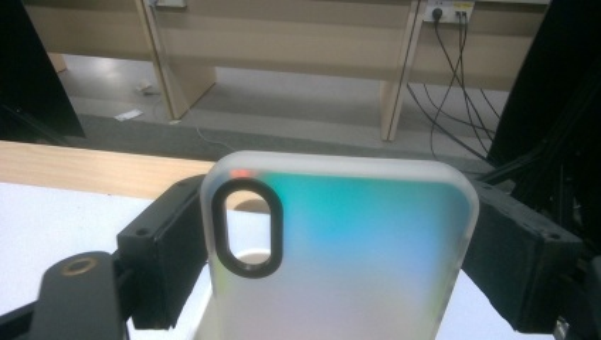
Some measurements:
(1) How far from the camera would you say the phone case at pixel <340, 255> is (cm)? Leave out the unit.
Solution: 8.1
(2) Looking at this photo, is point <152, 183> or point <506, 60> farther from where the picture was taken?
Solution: point <506, 60>
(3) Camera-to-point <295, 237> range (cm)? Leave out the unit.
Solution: 7.8
